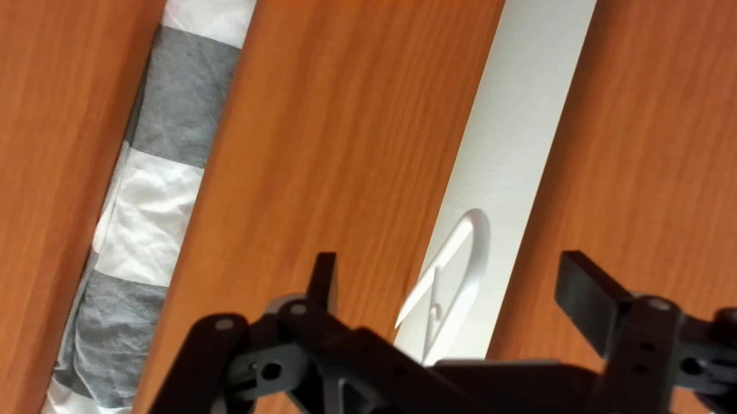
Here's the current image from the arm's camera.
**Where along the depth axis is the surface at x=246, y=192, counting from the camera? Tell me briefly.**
The surface at x=246, y=192 is at a depth of 0.24 meters.

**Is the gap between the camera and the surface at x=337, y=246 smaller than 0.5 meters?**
yep

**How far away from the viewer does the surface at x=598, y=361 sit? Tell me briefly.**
The surface at x=598, y=361 sits 0.24 meters from the camera.

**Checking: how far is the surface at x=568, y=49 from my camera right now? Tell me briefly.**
From the lens, the surface at x=568, y=49 is about 0.28 meters away.

